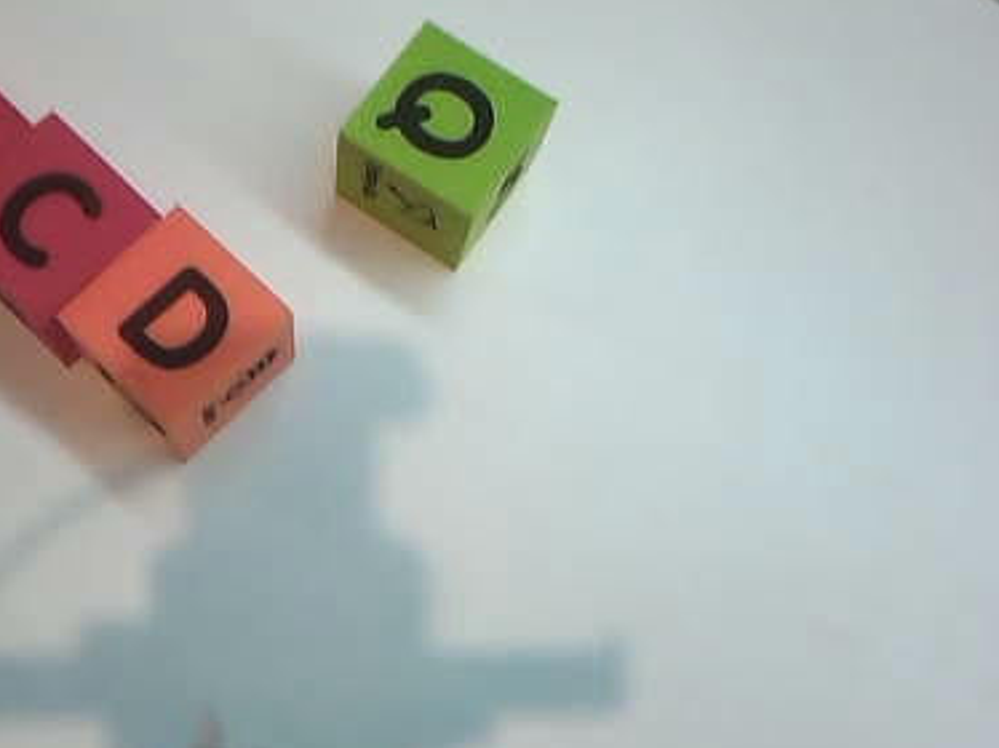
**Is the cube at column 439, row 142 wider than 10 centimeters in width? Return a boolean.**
false

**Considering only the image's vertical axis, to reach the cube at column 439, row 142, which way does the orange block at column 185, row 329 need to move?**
up

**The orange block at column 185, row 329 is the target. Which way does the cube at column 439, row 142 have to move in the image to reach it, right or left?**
left

